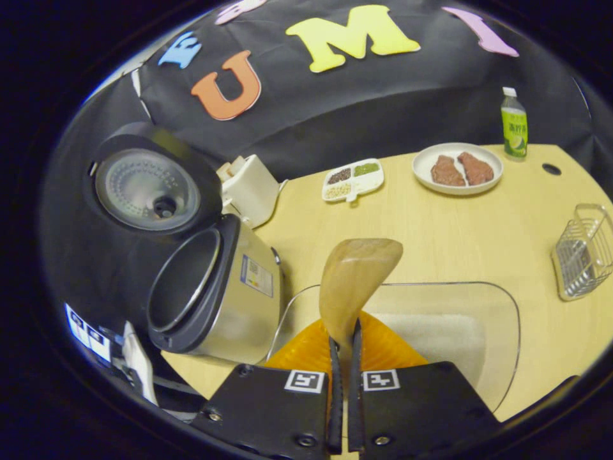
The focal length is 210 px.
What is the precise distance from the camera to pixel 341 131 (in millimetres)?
583

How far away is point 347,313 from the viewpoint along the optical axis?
0.311ft

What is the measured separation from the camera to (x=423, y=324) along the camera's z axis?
200 millimetres

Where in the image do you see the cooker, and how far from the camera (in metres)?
(214, 297), 0.170 metres

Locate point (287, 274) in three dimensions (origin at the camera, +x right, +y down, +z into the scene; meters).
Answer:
(-0.040, 0.099, 0.395)

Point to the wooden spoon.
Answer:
[358,268]

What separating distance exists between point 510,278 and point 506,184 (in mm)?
238

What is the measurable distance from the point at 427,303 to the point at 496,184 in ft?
1.025

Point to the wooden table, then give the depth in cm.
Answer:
(438, 230), 28.7 cm

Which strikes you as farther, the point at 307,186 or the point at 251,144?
the point at 251,144

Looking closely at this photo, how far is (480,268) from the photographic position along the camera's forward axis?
0.666 feet

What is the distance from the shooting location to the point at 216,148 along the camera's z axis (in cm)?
73.0

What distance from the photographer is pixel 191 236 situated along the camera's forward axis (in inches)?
11.83

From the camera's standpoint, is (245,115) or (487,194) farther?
(245,115)

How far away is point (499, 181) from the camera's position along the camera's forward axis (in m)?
0.266

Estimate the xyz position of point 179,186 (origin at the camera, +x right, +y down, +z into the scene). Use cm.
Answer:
(-17.5, -6.6, 23.2)

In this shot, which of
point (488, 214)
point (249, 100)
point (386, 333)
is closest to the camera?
point (386, 333)

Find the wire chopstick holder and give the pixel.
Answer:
[588, 249]

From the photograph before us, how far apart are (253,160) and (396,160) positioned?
401 mm

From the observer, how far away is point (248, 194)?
1.603 ft

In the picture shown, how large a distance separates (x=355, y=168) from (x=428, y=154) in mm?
203

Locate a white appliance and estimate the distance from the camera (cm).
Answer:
(249, 185), 48.4 cm

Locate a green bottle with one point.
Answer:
(513, 128)
